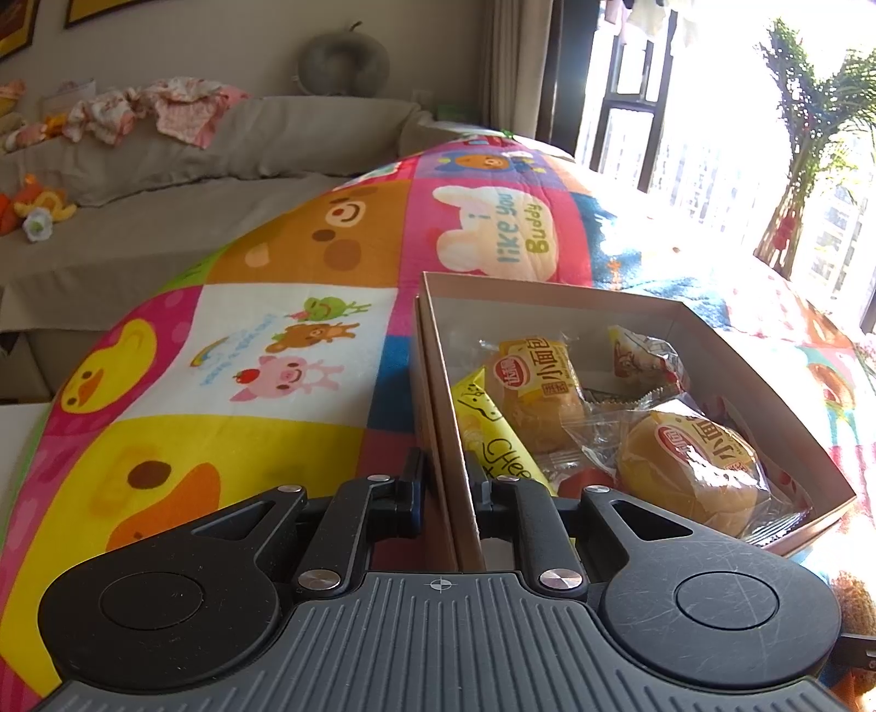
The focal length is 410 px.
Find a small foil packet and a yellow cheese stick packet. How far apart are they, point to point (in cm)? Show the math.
Small foil packet: at (641, 356), depth ≈ 21.6 cm
Yellow cheese stick packet: at (493, 438), depth ≈ 17.3 cm
Gap in the image plane ≈ 9.9 cm
Depth gap = 21.6 − 17.3 = 4.3 cm
Total distance = √(gap in the image plane² + depth gap²) = √(9.9² + 4.3²) = 10.8 cm
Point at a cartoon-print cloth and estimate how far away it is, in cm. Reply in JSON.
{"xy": [247, 356], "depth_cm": 27.7}
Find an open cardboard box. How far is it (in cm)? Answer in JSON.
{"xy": [730, 383], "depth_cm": 19.9}
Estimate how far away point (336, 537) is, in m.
0.070
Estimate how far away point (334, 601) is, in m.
0.054
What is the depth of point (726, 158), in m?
1.916
